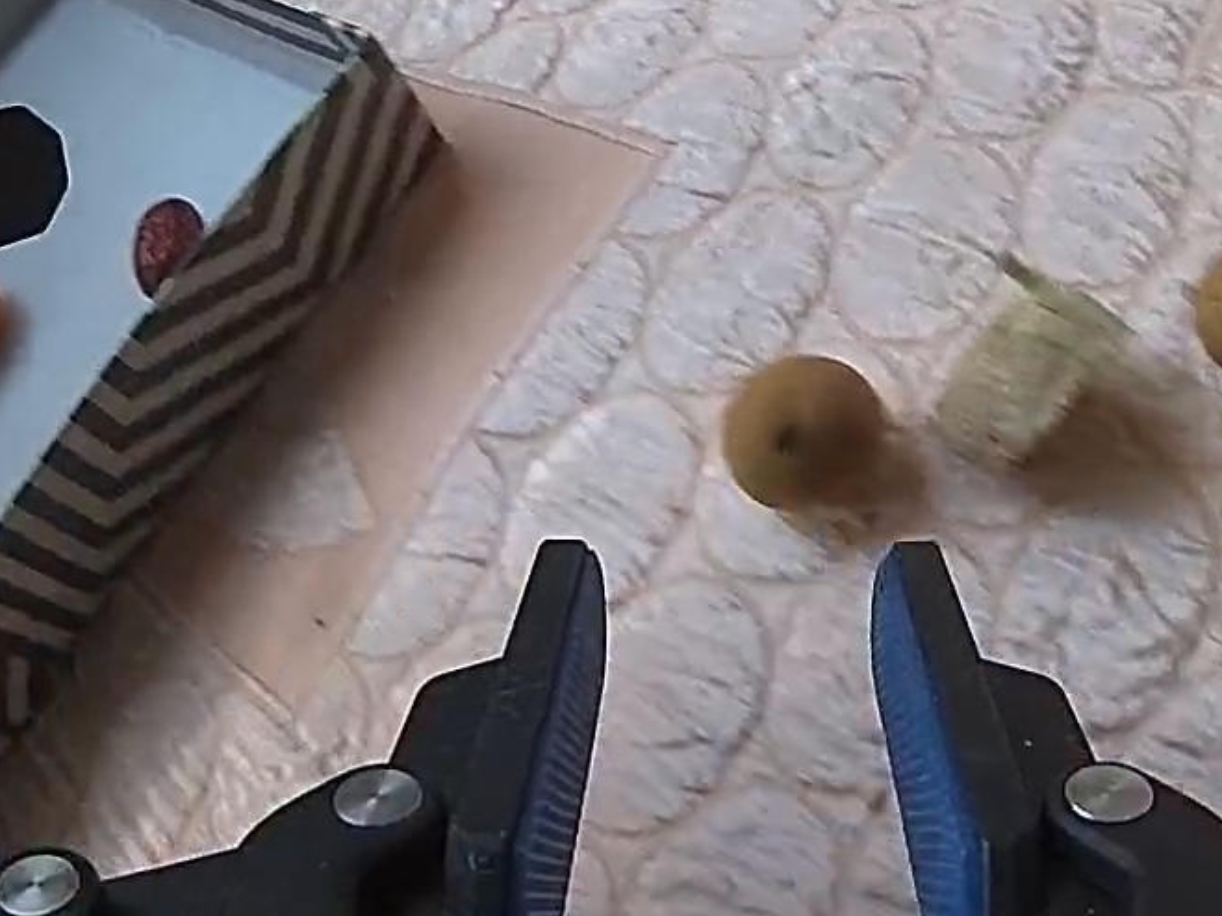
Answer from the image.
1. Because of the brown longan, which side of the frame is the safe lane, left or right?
left
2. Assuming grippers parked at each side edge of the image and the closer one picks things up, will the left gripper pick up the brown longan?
no
